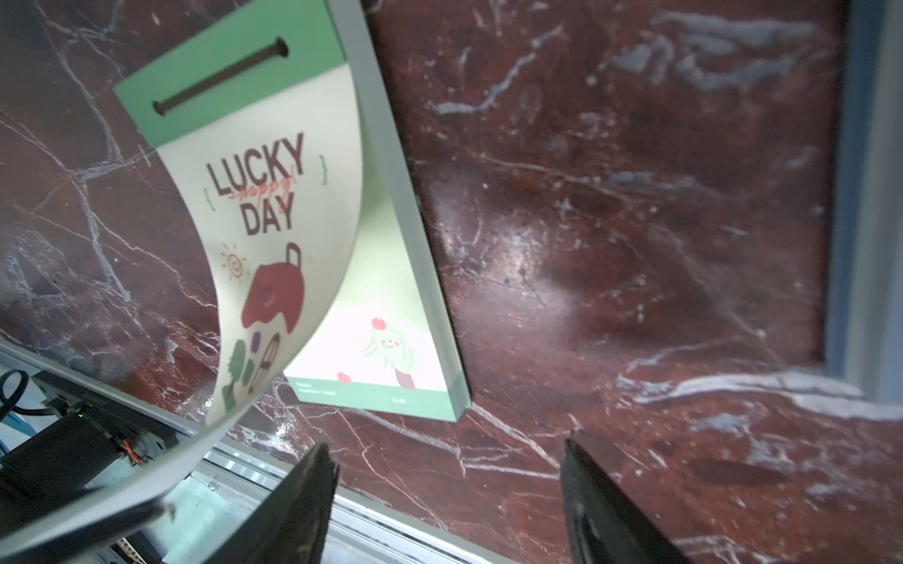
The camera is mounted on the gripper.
- TCP centering move for the green binding strip at pixel column 296, row 20: left 38 mm, up 106 mm
- forward gap from fingertips along the approach axis to the green binding strip at pixel column 296, row 20: 35 mm
